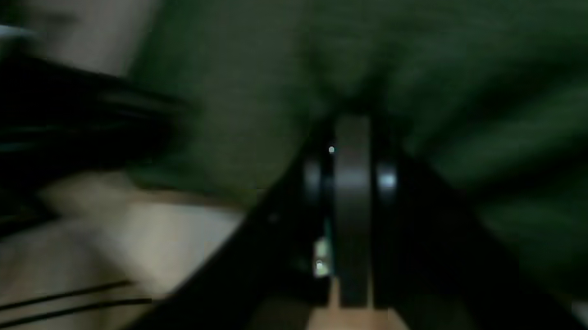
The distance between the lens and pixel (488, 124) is 10.8 cm.
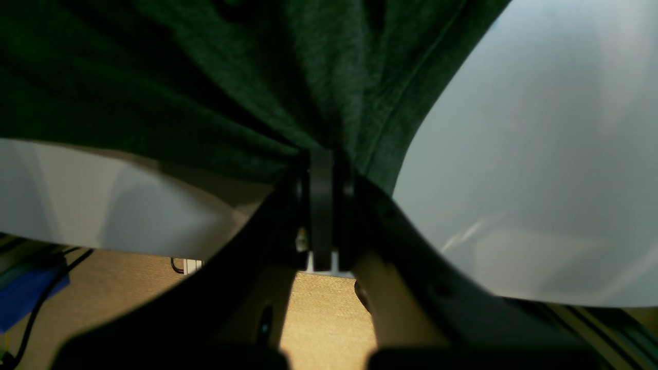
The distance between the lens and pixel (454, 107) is 17.0 cm.
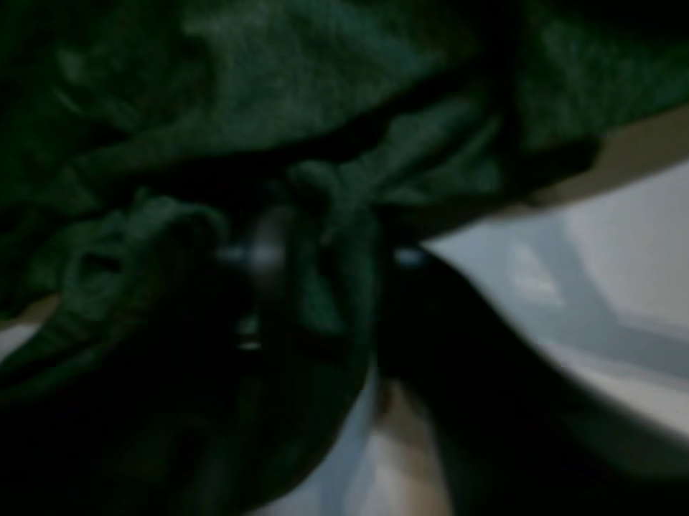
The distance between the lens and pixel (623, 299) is 9.7 cm.
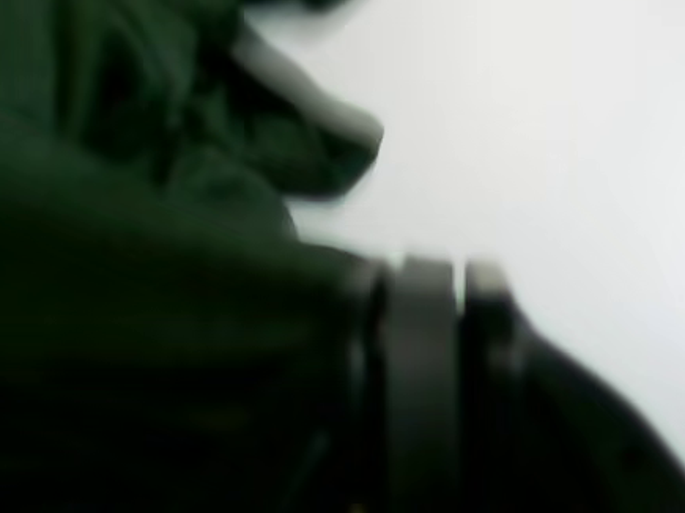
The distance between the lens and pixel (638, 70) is 36.7 cm.
